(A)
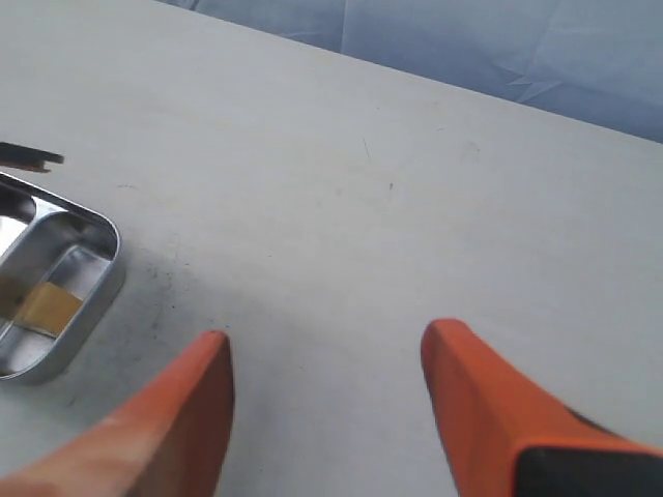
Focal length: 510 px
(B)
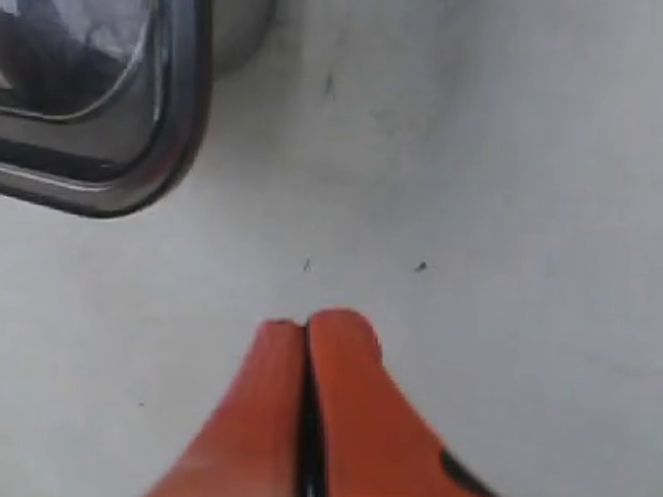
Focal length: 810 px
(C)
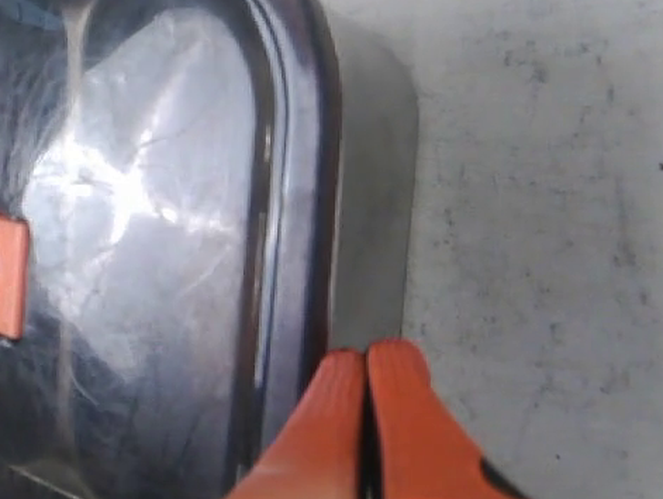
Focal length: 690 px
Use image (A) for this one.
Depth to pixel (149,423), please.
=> approximately 78 millimeters
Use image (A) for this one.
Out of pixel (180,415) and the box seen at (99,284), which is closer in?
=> pixel (180,415)
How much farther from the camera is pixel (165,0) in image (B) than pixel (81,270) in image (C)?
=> 25 millimeters
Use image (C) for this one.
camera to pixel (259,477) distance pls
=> approximately 80 millimeters
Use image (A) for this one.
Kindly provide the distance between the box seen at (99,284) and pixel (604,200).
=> approximately 520 millimeters
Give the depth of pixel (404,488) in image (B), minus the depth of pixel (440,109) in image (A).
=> -545 millimeters
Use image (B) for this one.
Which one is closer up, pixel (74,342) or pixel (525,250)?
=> pixel (525,250)
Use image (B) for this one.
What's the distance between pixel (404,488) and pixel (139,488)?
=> approximately 252 millimeters
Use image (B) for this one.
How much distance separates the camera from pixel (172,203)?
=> approximately 276 millimeters
